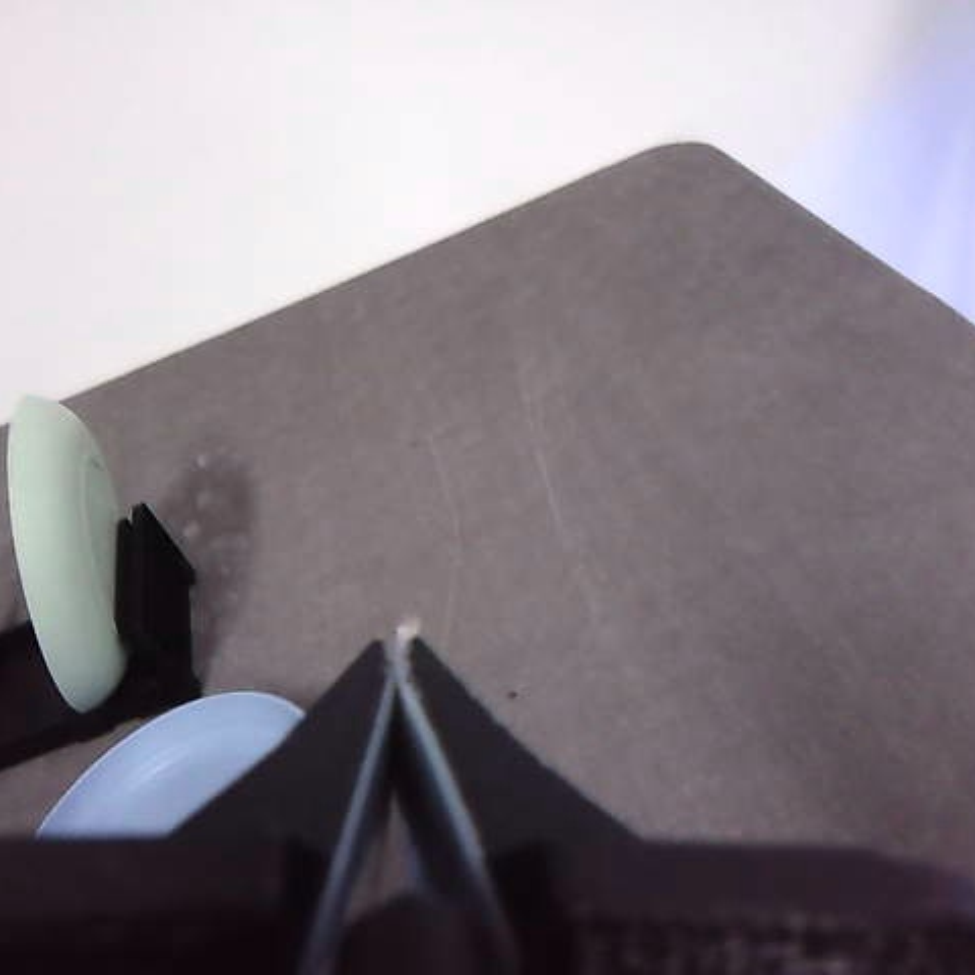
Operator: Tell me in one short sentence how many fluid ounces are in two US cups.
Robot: Two US cups hold 16 US fluid ounces.
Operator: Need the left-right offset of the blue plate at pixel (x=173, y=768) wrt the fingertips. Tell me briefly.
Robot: 131 mm left, approximately.
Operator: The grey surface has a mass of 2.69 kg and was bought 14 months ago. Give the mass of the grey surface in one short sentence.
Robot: The grey surface has a mass of 2.69 kg.
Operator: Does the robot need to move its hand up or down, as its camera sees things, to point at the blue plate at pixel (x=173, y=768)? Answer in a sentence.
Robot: Camera frame says down.
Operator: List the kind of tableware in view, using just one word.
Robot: Dishes
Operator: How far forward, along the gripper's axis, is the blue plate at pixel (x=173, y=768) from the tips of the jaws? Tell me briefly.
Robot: Around 325 mm forward.
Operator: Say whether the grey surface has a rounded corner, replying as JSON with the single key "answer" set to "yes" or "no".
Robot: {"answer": "yes"}
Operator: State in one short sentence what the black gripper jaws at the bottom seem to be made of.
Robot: They seem to be made of plastic.
